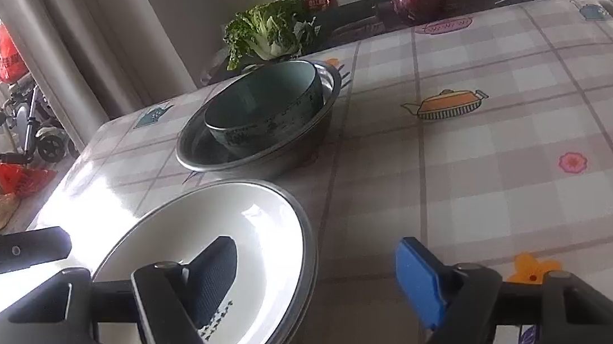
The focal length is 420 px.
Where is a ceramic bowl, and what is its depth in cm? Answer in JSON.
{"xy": [263, 102], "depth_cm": 42.3}
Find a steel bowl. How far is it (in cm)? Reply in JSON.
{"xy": [197, 143], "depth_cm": 40.2}
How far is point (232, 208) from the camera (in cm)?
31.2
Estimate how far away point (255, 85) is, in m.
0.425
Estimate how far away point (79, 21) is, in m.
1.461
